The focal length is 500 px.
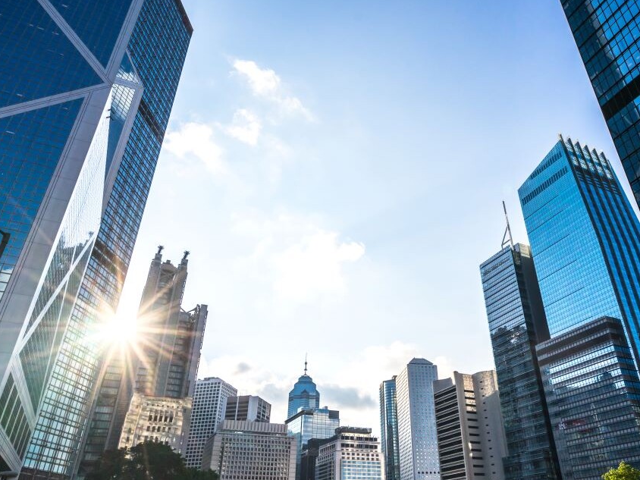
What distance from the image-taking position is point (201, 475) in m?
68.8

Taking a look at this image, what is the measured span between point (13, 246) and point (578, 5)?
8718 centimetres

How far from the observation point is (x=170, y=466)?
204 feet

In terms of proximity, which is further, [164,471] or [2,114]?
[2,114]

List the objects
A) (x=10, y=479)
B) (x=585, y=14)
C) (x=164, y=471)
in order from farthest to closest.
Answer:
1. (x=10, y=479)
2. (x=585, y=14)
3. (x=164, y=471)

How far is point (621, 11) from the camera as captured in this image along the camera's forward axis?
66.1 m

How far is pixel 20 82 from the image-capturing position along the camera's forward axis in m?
82.0

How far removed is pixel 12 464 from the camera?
82192mm

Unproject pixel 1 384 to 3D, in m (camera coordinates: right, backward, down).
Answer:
(-34.35, -59.30, 15.80)

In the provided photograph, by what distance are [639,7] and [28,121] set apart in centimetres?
8737

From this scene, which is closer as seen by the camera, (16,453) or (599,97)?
(599,97)

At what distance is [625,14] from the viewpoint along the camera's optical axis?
6542 centimetres

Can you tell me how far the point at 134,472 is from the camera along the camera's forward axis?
60092 millimetres

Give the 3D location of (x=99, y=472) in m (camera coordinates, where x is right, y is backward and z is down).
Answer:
(-25.55, -62.77, 27.40)

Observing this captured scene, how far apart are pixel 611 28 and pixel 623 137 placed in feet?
56.0

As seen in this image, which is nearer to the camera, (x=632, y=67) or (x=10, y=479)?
(x=632, y=67)

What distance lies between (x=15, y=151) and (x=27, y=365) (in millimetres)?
29434

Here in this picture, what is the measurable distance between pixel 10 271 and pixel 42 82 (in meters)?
34.2

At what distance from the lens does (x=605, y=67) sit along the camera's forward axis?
67.6 m

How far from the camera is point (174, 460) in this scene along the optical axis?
206 feet

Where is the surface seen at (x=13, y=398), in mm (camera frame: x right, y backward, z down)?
(-38811, -69366, 20266)

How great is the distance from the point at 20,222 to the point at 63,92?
86.7ft

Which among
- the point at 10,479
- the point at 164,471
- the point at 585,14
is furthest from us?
the point at 10,479
